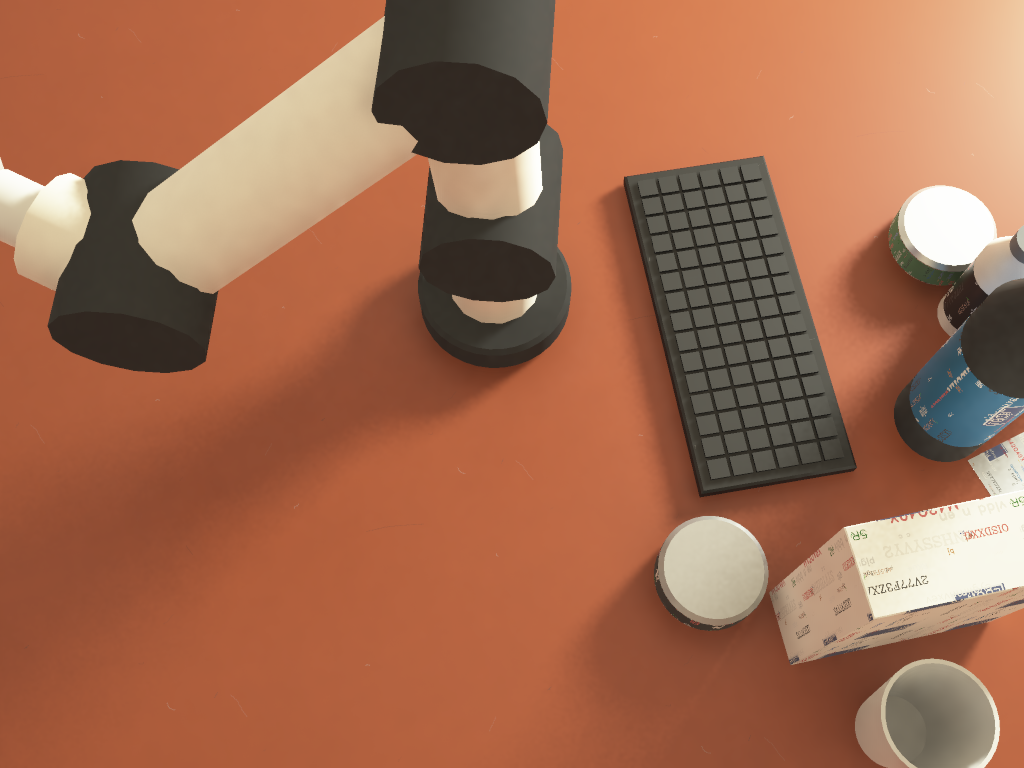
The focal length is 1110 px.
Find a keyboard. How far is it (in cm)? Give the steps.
Position in the image: (736, 328)
Endpoints: (662, 342), (808, 307)
Apparent size = √((808 − 662)² + (342 − 307)²) = 150 px
Actual size ≈ 13.2 cm
Distance from the camera = focal length × actual size / apparent size = 1110 × 13.2 / 150 = 97.7 cm
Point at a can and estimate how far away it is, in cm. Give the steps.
Position in the image: (940, 234)
Endpoints: (904, 270), (972, 196)
Apparent size = √((972 − 904)² + (270 − 196)²) = 100 px
Actual size ≈ 8.8 cm
Distance from the camera = focal length × actual size / apparent size = 1110 × 8.8 / 100 = 97.7 cm
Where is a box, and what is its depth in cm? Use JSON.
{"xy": [905, 578], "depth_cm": 67.2}
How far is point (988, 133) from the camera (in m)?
1.038
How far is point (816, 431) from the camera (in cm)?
91.5
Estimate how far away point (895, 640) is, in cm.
85.1
